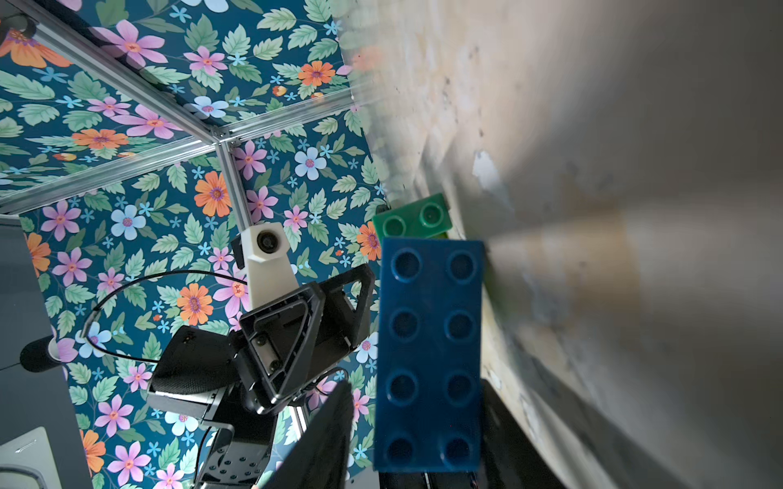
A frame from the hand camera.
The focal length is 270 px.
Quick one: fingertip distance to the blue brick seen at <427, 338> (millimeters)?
29 millimeters
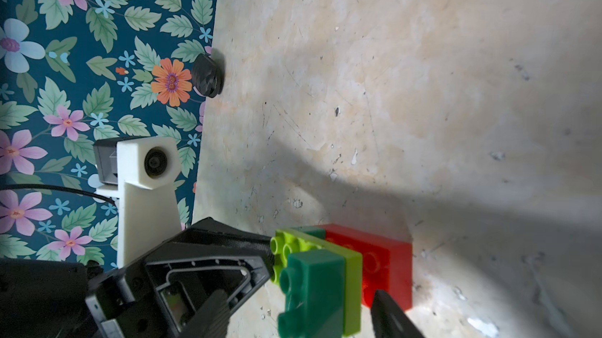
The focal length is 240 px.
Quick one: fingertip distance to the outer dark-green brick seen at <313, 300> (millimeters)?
10 millimeters
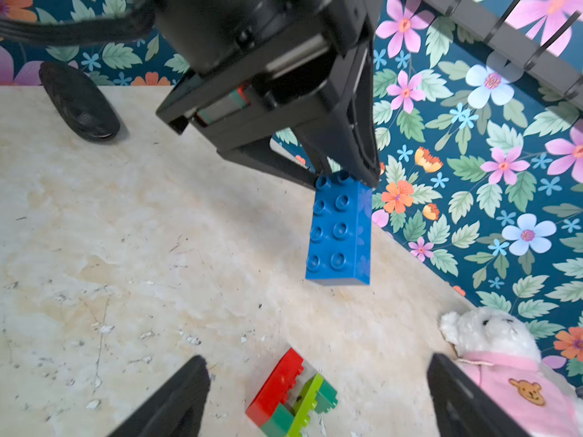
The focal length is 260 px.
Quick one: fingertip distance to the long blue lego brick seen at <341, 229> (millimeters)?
69 millimeters
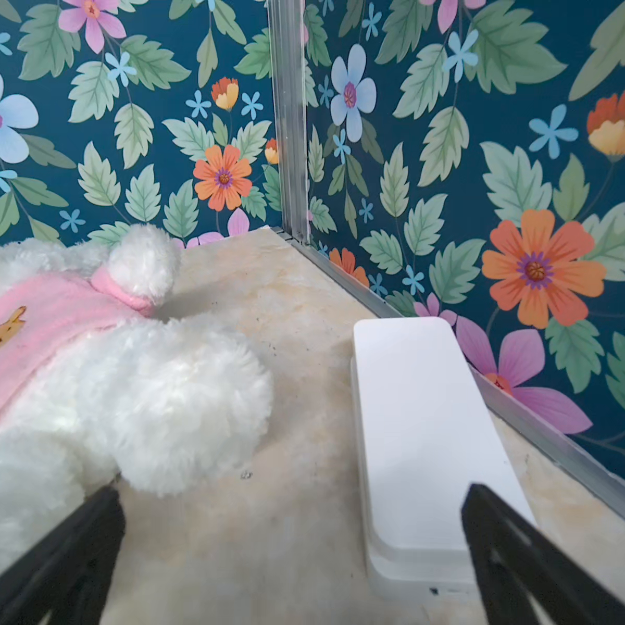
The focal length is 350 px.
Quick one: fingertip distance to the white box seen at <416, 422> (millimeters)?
114 millimeters
